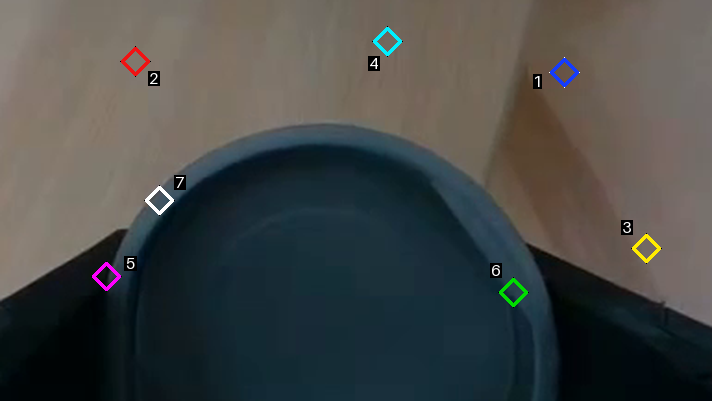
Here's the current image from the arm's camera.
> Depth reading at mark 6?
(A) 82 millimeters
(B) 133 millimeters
A
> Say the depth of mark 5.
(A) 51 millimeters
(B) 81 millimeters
B
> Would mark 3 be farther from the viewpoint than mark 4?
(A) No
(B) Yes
B
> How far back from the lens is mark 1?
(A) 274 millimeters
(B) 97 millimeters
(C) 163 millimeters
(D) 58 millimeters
A
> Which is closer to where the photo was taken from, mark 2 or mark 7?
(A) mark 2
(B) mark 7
B
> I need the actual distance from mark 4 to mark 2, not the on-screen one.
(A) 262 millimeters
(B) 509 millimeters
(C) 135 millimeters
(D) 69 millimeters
D
